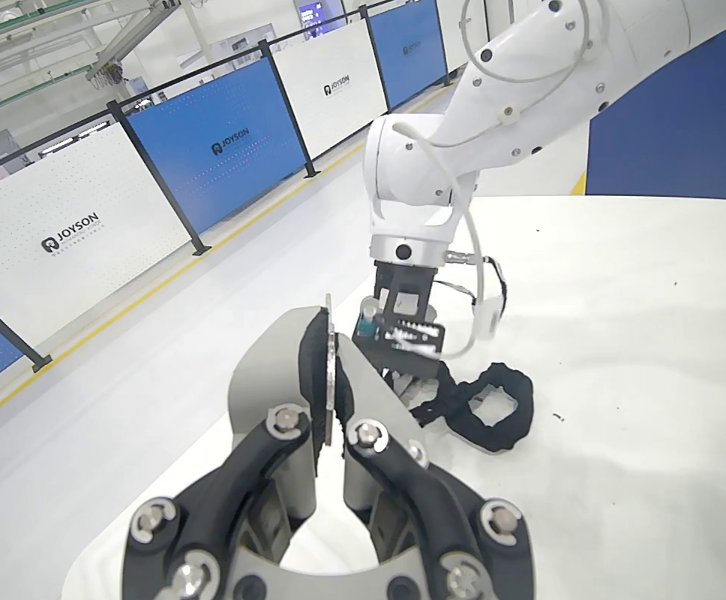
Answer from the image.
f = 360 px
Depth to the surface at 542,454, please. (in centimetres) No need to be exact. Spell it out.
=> Thirty-five centimetres
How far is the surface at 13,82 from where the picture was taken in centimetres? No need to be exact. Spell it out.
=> Three hundred eighty centimetres
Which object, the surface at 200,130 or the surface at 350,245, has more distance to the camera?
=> The surface at 200,130
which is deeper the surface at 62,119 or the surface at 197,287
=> The surface at 62,119
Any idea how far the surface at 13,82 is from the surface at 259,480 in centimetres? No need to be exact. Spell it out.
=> Six hundred seven centimetres
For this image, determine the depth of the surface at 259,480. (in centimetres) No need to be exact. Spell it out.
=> Seven centimetres
